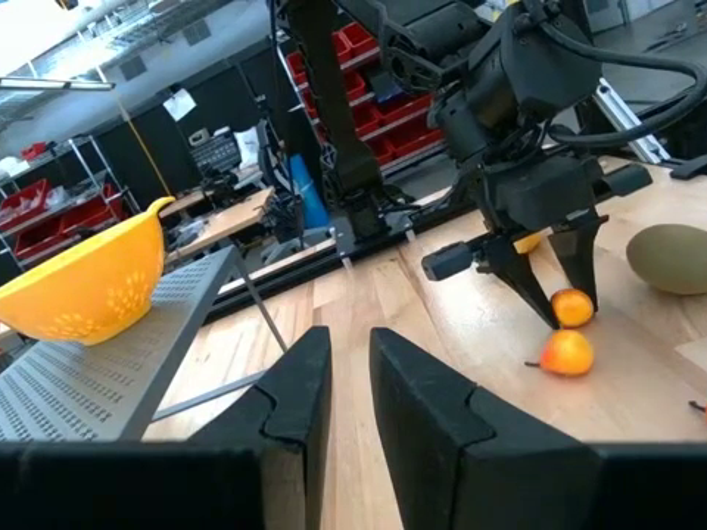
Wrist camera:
The off-center distance of the olive-green oval fruit from the gripper centerline is 26.2 centimeters right.
The off-center distance of the small red-orange toy pear at column 567, row 351 from the gripper centerline is 17.2 centimeters right.
The off-center distance of the yellow colander from the gripper centerline is 17.7 centimeters left.
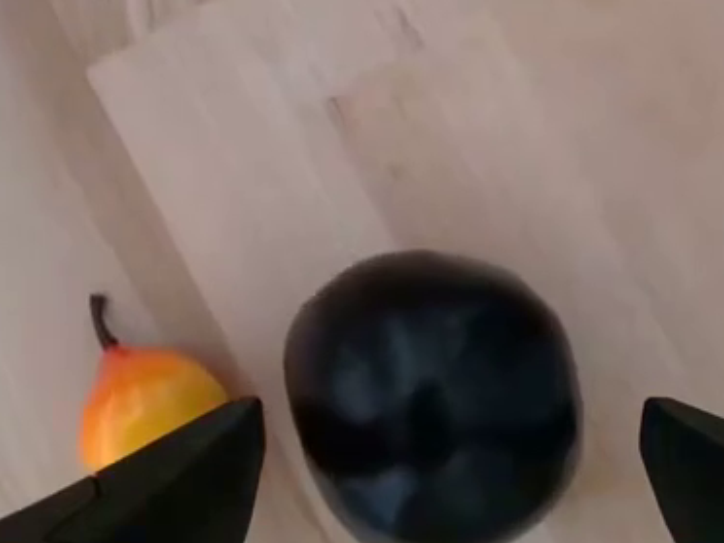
The off-center distance of the small red-orange toy pear from the gripper centerline is 5.9 centimeters left.
